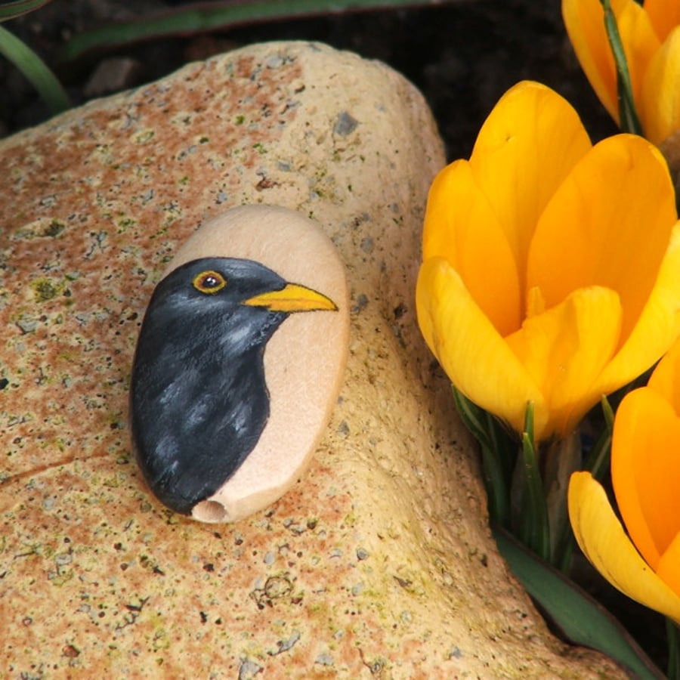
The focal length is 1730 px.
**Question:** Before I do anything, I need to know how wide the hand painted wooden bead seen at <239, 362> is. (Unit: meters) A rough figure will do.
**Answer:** roughly 0.03 meters

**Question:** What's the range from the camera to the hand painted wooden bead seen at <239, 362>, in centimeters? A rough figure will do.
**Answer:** Looks like 22 centimeters.

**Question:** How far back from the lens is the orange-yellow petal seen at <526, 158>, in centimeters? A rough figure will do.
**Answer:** 23 centimeters or so.

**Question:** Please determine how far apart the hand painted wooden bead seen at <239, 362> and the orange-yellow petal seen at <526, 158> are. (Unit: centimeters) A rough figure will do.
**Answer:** 5 centimeters or so.

